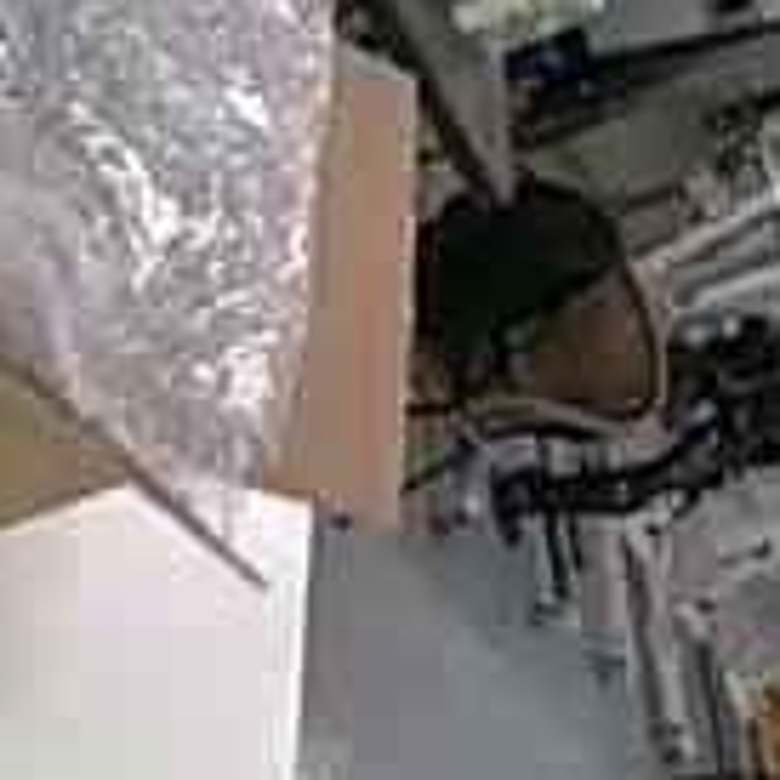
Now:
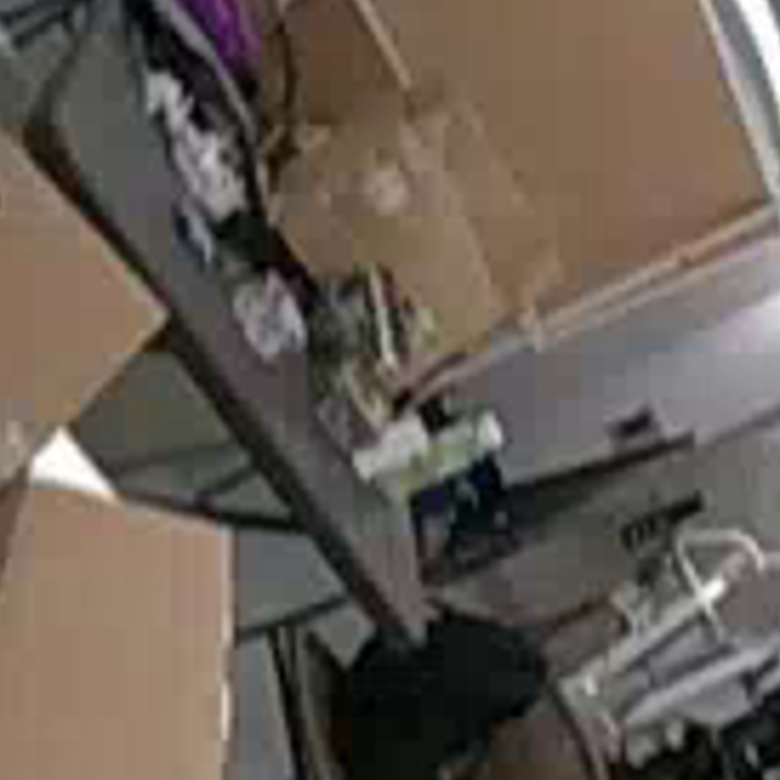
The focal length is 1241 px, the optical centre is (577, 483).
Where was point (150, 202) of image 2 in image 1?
out of view
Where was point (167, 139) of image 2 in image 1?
out of view
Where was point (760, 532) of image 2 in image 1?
out of view
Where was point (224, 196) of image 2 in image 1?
out of view
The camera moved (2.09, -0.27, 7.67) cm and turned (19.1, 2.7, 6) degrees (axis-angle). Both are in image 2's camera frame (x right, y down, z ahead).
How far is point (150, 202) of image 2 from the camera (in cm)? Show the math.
Match in image 1: out of view, so can't triangulate
Estimated depth: about 134.1 cm
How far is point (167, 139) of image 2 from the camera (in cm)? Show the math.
Match in image 1: out of view, so can't triangulate
Estimated depth: about 148.9 cm
